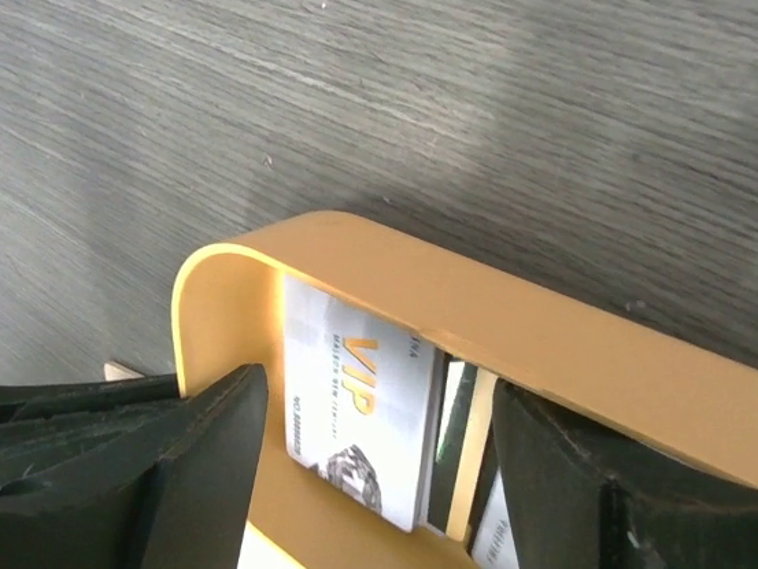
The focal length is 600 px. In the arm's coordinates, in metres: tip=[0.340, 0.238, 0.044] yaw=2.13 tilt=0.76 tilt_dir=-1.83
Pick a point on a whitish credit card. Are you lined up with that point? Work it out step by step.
Whitish credit card: pixel (363, 369)
Spot straight below the gripper: (400, 362)
Error right in the picture ≈ -0.012 m
Error up in the picture ≈ -0.006 m
Picture right, in the arm's axes = (cos(yaw), sin(yaw)) = (cos(2.13), sin(2.13)) = (-0.531, 0.848)
Picture up, in the arm's axes = (-sin(yaw), cos(yaw)) = (-0.848, -0.531)
Move = error right × picture right + error up × picture up = -0.012 × (-0.531, 0.848) + (-0.006) × (-0.848, -0.531) = (0.011, -0.007) m
New position = tip + move = (0.340, 0.238) + (0.011, -0.007) = (0.351, 0.231) m
Distance to move = √(0.011² + (-0.007)²) = 0.013 m
Lined up (within 0.02 m)? 0.013 < 0.02, so yes
